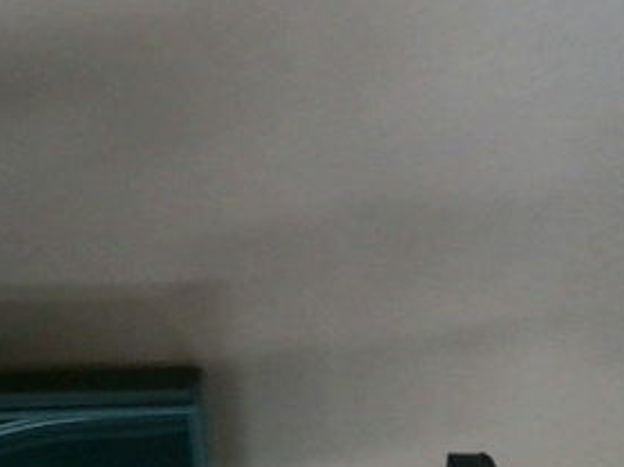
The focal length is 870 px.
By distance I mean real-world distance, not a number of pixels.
Give me the direct distance from the spot at pixel (602, 110) to the spot at pixel (549, 443). A rough figure will do.
84 mm.
Give me the direct distance from the spot at pixel (584, 443) to the spot at pixel (537, 137). A rough figure will do.
79 mm.
Give me the direct distance from the spot at pixel (61, 461) to the spot at pixel (542, 354). A rough figure will do.
116 mm.
Tell me the distance from the camera to the spot at pixel (584, 443). A rough figure will do.
220 mm.
I'm trying to tell which is farther from the camera, the spot at pixel (549, 443) or the spot at pixel (535, 59).
The spot at pixel (549, 443).
How far away from the viewer does the spot at pixel (61, 461) sit? A rough figure will do.
204 mm.
Quick one: depth of the spot at pixel (602, 110)? A rough figure will do.
189 mm.
How far is the spot at pixel (537, 137) from me, looking through this camera? A rough figure will do.
191 mm.
